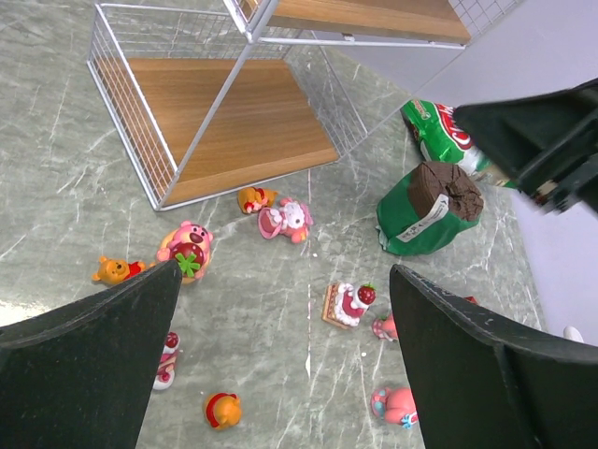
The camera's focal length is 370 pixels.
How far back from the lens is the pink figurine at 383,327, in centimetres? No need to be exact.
around 47 cm
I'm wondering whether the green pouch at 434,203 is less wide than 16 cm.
yep
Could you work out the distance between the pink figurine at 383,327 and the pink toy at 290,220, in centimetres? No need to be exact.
around 19 cm
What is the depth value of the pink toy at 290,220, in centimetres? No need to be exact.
around 44 cm
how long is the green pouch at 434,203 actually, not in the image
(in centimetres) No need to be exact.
around 16 cm
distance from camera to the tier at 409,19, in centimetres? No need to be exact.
around 32 cm
